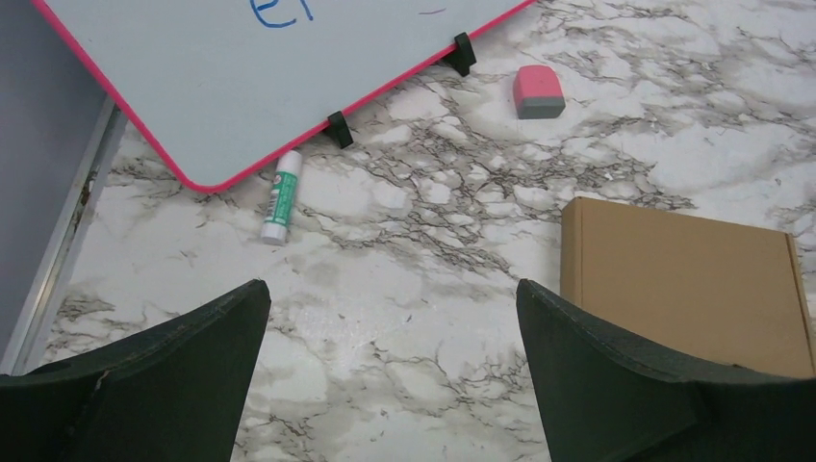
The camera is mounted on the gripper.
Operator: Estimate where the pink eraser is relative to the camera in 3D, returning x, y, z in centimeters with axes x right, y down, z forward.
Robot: (12.3, -14.7, 40.8)
